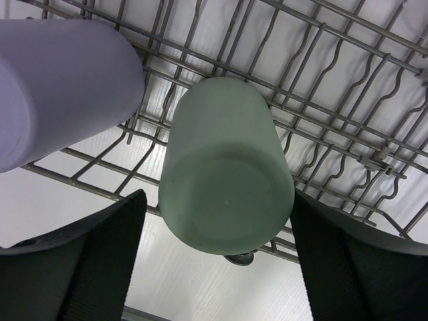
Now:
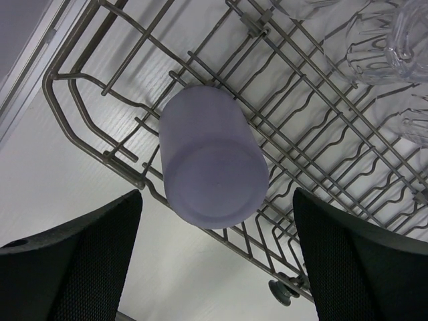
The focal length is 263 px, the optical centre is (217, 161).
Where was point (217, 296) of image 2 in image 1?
[207, 270]
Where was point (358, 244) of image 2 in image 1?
on the gripper
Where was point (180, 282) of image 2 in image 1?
[162, 262]
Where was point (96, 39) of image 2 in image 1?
out of view
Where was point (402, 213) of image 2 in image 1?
[412, 110]
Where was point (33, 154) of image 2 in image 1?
out of view
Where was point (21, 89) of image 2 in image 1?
out of view
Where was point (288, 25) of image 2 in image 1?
out of view
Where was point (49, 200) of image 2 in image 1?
[0, 203]
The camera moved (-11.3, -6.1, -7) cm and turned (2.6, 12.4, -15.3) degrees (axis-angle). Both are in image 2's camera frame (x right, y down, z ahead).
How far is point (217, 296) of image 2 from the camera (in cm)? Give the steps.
In image 1: (207, 270)
Lens distortion: small
Corrected for the turn = (207, 270) rotated by (-2.6, -12.4, 15.3) degrees = (116, 275)
Shift in x = 116 - 217 = -101 px
Pixels from centre = 116 - 217 = -101 px
Depth = (focal length * move right - pixels from centre * move ahead) / shift = (263 * (-11.3) - (-101) * (-7)) / (-101) = (-2971.9 - 707) / (-101) = -3678.9 / (-101) = 36.4 cm
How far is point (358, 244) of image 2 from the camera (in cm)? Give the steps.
In image 1: it moves with the camera, so can't triangulate
Depth ~ 7.9 cm
